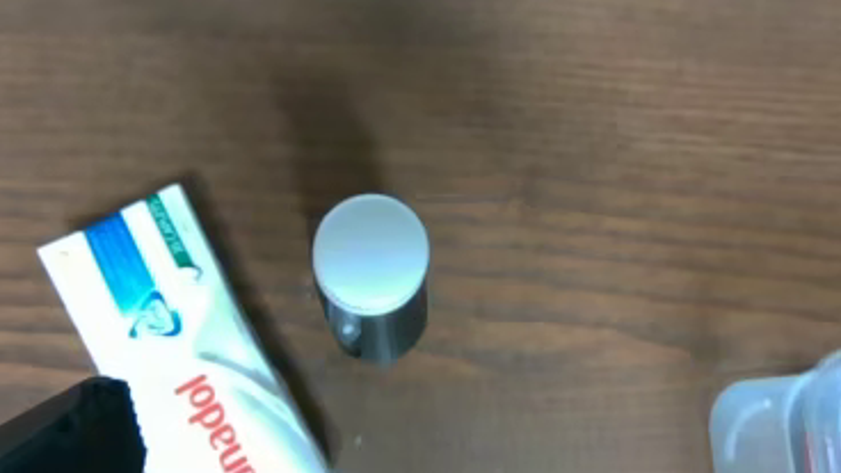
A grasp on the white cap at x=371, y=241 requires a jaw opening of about 3 centimeters.
